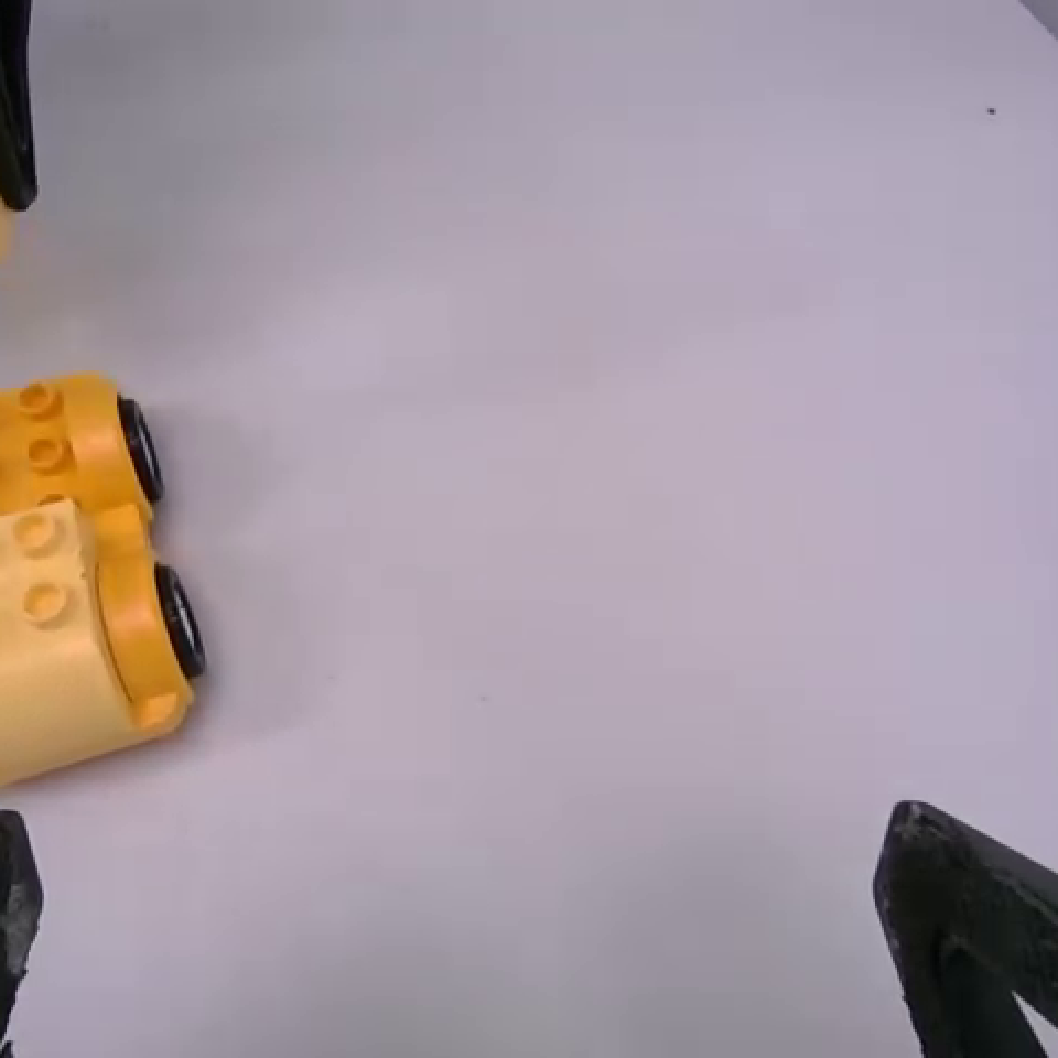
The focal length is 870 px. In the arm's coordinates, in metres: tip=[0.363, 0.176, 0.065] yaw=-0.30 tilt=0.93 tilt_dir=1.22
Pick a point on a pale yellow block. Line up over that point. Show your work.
Pale yellow block: pixel (23, 640)
Going straight down, the gripper lands at: (427, 920)
Offset right in the picture ≈ -0.081 m
Offset up in the picture ≈ 0.047 m
Picture right, in the arm's axes = (cos(yaw), sin(yaw)) = (cos(-0.30), sin(-0.30)) = (0.955, -0.296)
Picture up, in the arm's axes = (-sin(yaw), cos(yaw)) = (0.296, 0.955)
Move = offset right × picture right + offset up × picture up = -0.081 × (0.955, -0.296) + 0.047 × (0.296, 0.955) = (-0.063, 0.069) m
Target = tip + move = (0.363, 0.176) + (-0.063, 0.069) = (0.300, 0.245) m
Length of the move = √((-0.063)² + 0.069²) = 0.093 m
Lined up already (within 0.02 m)? 0.093 ≥ 0.02, so no
